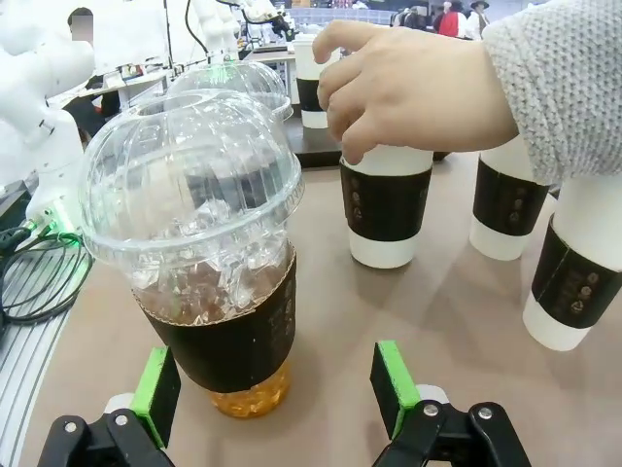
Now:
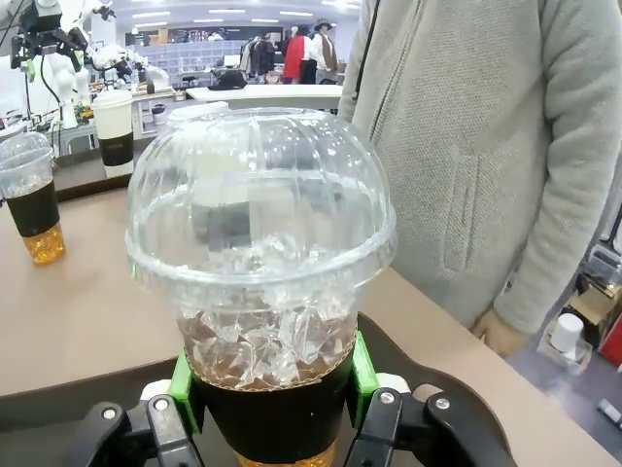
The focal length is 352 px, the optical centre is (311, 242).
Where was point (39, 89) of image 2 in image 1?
[182, 36]
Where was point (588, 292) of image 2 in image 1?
out of view
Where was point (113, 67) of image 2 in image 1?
[268, 22]
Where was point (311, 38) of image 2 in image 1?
[466, 15]
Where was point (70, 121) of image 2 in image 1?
[218, 73]
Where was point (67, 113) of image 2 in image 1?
[215, 64]
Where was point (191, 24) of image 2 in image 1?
out of view
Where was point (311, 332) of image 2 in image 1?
moved
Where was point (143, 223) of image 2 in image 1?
moved
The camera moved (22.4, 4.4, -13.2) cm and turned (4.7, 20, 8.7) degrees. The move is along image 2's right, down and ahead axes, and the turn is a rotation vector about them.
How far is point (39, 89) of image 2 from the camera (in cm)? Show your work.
Same point in image 1: (182, 36)
Lens distortion: too large to triangulate
Estimated depth ≈ 184.6 cm
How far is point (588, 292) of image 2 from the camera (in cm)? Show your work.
Same point in image 1: out of view, so can't triangulate
Estimated depth ≈ 148.0 cm
